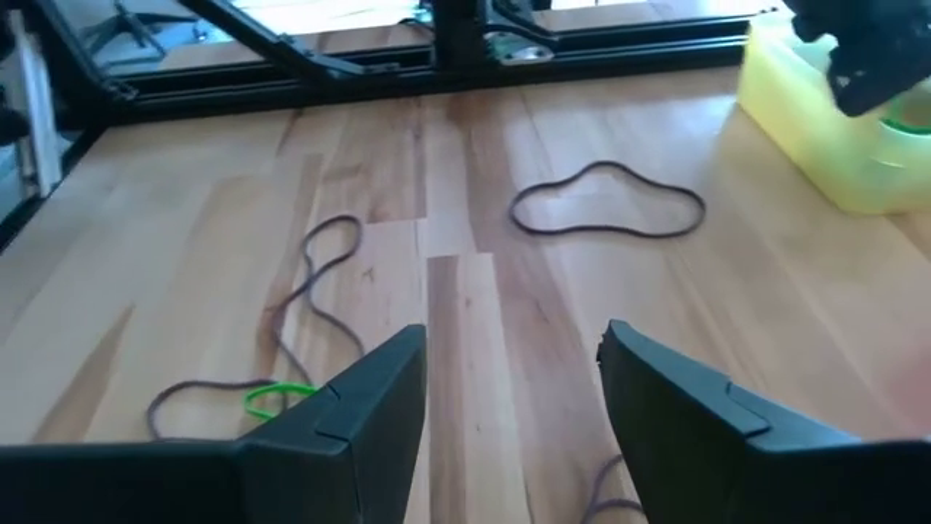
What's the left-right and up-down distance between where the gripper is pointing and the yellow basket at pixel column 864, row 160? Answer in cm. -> 22.8 centimeters right; 1.2 centimeters up
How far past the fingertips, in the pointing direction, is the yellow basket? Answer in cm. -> 19.5 centimeters
